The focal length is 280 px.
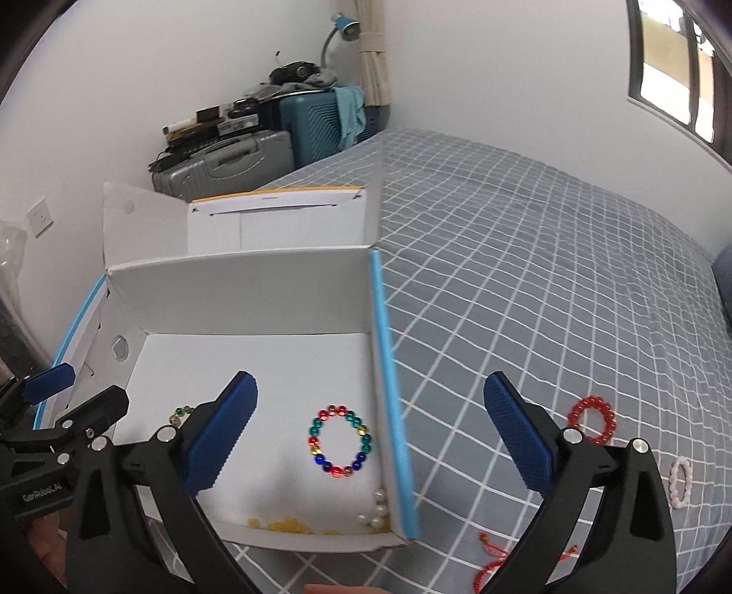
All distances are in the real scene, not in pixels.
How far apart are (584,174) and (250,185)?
1147mm

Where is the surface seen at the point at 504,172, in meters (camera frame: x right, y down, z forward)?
(0.415, -0.398, 0.763)

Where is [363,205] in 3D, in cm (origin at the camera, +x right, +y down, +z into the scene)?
(-1.7, -15.8, 46.5)

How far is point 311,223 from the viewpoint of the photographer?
0.463m

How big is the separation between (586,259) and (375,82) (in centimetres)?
97.9

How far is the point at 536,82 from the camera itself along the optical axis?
648 mm

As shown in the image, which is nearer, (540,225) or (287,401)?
(287,401)

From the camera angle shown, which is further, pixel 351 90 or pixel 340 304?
pixel 351 90

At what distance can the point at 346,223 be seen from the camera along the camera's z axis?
1.531ft

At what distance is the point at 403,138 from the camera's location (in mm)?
969

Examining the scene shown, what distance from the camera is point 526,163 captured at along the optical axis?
80.4 centimetres

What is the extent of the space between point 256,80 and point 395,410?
118.0cm

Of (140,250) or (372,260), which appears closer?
(372,260)

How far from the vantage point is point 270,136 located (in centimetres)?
73.9

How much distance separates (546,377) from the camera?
0.930 ft

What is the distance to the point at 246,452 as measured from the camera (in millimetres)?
218

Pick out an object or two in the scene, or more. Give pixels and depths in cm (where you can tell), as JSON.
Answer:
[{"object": "red cord", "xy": [487, 568]}, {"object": "multicoloured bead bracelet", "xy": [340, 442]}, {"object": "bed", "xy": [549, 274], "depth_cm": 44.3}, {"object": "red bead bracelet", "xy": [593, 421]}, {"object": "pale pink bracelet", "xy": [680, 482]}]

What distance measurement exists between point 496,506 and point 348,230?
44.1 centimetres
